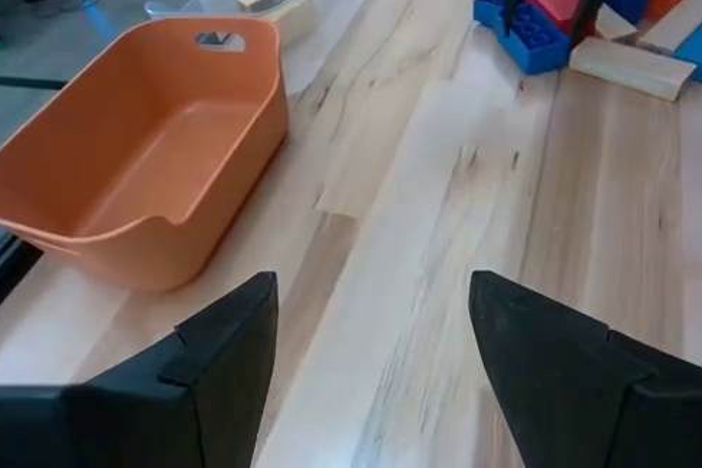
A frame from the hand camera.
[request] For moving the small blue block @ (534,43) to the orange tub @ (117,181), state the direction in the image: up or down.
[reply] Down
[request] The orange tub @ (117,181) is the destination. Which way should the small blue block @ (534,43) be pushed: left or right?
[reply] Left
